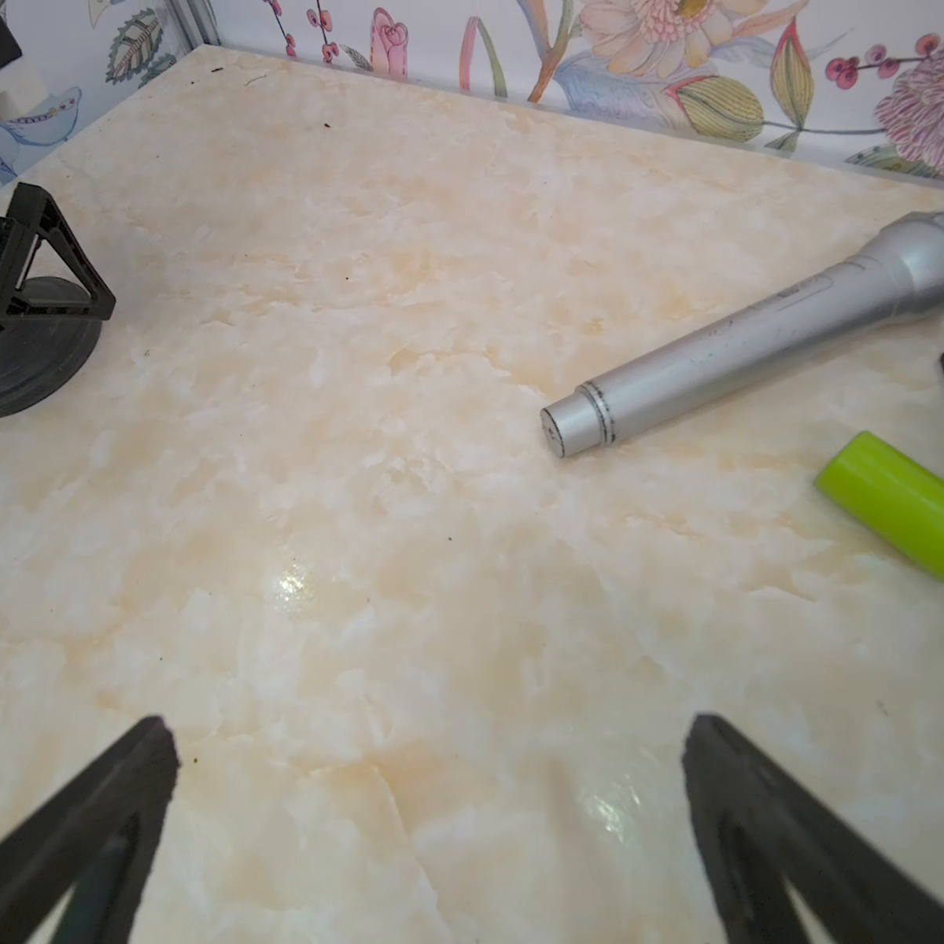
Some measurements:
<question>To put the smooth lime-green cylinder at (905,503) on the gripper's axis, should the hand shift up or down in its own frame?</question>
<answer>down</answer>
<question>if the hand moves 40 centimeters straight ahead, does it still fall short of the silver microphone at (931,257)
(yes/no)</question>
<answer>no</answer>
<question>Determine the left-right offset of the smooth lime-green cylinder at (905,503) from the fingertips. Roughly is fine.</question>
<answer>right: 19 centimeters</answer>
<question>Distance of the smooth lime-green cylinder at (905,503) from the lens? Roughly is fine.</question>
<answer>approximately 22 centimeters</answer>
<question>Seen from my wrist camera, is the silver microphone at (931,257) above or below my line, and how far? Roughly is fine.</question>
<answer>up: 5 centimeters</answer>
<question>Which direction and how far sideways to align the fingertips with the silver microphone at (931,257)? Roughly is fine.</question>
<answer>right: 24 centimeters</answer>
